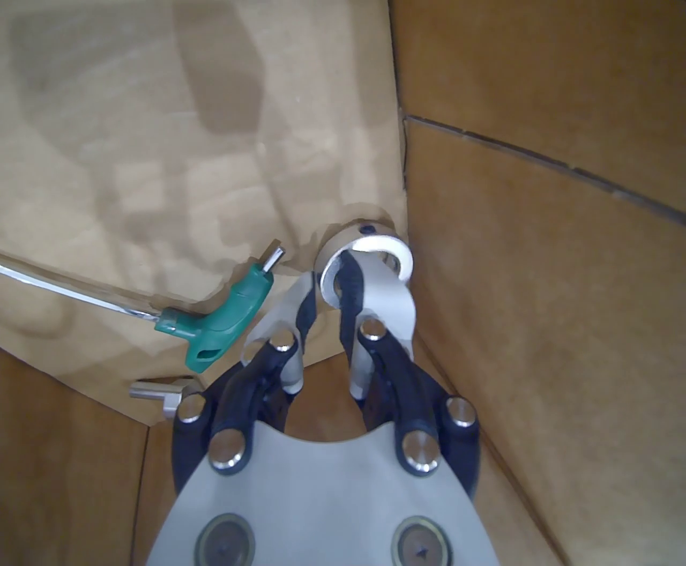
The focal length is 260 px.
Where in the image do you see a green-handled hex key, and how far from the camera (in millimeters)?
(225, 316), 125 millimeters

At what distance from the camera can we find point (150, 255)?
0.11 m

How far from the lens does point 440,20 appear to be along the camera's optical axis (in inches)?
2.84

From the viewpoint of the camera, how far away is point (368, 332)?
0.09 meters

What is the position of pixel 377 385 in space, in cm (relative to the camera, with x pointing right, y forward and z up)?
(1.2, 7.8, -3.5)

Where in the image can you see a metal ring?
(399, 258)

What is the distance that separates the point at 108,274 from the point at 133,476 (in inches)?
5.89

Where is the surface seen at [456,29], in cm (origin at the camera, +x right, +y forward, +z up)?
(3.5, 6.8, 6.9)

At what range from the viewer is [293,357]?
0.08 meters

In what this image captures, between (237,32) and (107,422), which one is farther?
(107,422)

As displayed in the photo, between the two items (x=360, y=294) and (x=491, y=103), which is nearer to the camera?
(x=491, y=103)

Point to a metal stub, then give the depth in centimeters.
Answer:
[161, 394], 15.0 centimeters

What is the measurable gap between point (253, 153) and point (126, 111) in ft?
0.13

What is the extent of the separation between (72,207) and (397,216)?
0.14m

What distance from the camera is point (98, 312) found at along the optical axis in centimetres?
11.5

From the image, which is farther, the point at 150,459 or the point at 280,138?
the point at 150,459

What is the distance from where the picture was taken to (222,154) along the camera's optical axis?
3.63 inches

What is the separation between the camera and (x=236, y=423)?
0.202 ft

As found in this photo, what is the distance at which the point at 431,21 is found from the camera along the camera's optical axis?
75 millimetres

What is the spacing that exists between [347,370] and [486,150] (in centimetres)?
16.3
